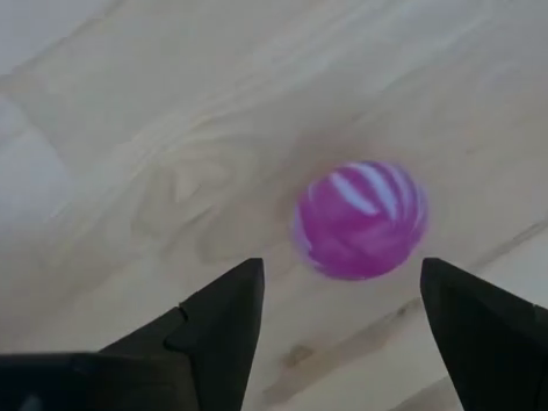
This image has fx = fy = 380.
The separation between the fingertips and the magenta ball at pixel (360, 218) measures 3 cm.
